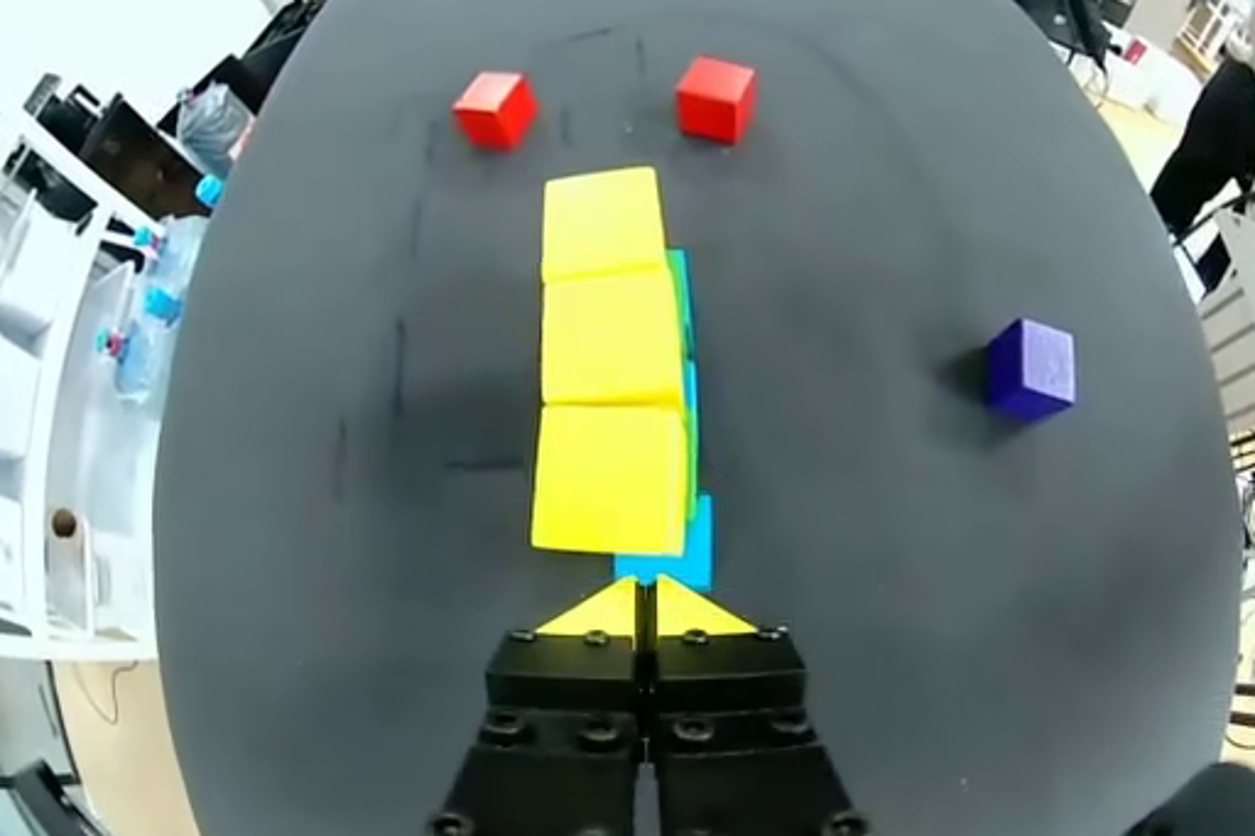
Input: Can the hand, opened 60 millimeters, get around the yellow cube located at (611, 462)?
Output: Yes.
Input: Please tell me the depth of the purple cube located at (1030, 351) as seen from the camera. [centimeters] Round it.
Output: 16 centimeters.
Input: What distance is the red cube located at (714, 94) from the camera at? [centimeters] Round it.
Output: 21 centimeters.
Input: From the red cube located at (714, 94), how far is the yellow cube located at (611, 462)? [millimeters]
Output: 188 millimeters.
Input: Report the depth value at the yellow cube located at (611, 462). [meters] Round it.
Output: 0.11 meters.
